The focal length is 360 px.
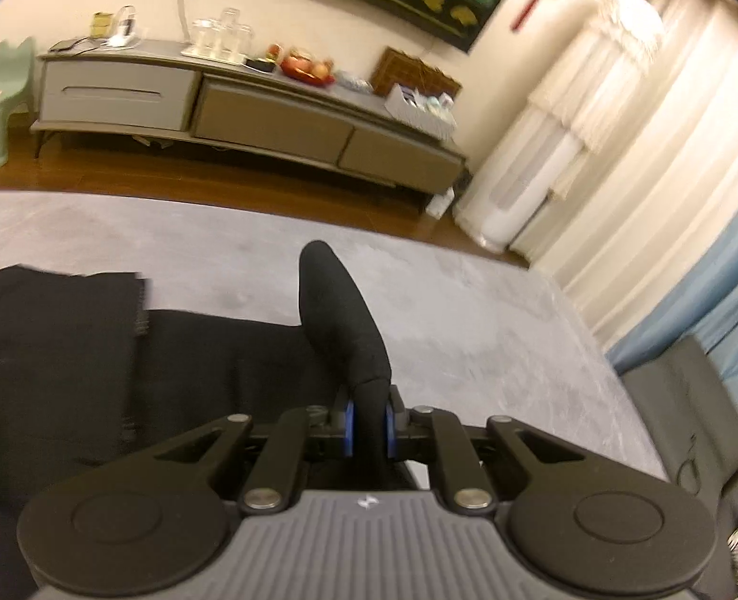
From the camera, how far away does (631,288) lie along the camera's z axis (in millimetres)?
1367

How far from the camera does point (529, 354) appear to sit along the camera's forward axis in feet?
1.52

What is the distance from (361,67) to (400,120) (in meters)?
0.39

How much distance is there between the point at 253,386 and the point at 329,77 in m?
1.27

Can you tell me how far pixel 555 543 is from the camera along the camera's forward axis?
42 mm

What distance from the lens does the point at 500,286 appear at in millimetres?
561

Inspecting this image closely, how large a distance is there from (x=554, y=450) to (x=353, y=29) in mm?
1617

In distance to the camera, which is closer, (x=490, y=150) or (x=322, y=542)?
(x=322, y=542)

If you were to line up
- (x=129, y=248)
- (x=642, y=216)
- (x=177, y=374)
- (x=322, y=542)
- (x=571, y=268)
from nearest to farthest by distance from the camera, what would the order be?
(x=322, y=542), (x=177, y=374), (x=129, y=248), (x=642, y=216), (x=571, y=268)

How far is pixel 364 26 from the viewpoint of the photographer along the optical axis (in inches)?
46.23

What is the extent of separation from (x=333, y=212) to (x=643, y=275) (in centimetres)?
146.4

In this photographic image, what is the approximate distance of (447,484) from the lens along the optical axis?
0.06 m

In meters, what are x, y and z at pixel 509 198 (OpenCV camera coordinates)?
(0.696, -0.512, 1.619)

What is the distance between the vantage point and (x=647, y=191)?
1.26 meters

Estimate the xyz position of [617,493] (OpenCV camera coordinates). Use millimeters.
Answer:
(50, 38, 50)

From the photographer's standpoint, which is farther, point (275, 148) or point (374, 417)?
point (275, 148)

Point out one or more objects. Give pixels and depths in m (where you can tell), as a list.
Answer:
- grey seat (680, 398)
- green chair (5, 99)
- white appliance (514, 203): 1.630 m
- black garment (177, 370): 0.213 m
- long low sideboard (248, 118): 1.031 m

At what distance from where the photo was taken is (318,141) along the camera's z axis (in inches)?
46.43
